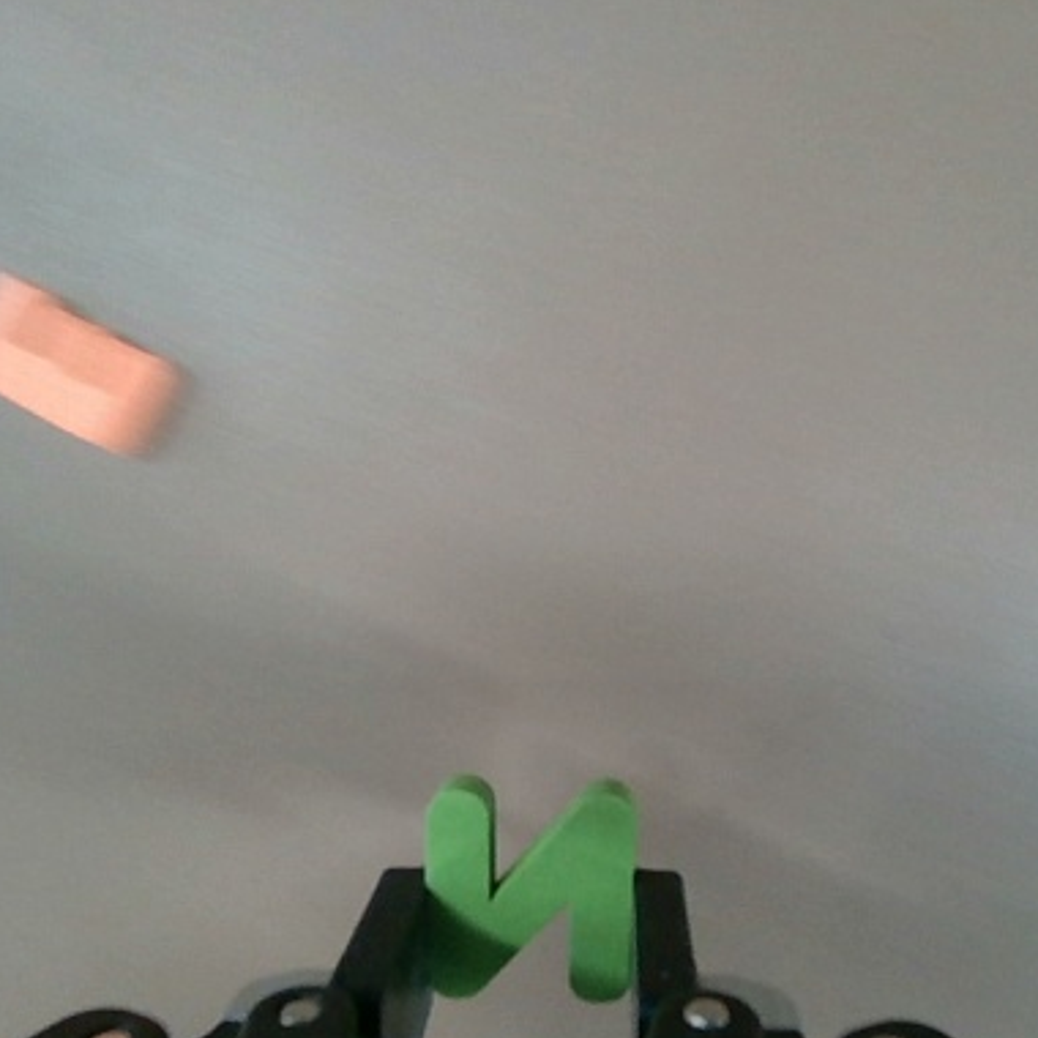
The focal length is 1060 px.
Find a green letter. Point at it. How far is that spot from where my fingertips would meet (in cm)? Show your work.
Where the fingertips would meet: pixel (529, 964), depth ≈ 16.4 cm
Green letter: pixel (577, 867), depth ≈ 15.2 cm
Forward = object depth - fingertip depth = 15.2 - 16.4 = -1.2 cm
Right of the fingertips ≈ 0.8 cm
Down from the fingertips ≈ -1.9 cm
Straight-line distance = √(forward² + right² + down²) = √((-1.2)² + 0.8² + (-1.9)²) = 2.4 cm
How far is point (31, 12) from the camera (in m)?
0.188
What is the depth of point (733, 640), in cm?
20.3
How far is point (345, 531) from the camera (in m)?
0.199
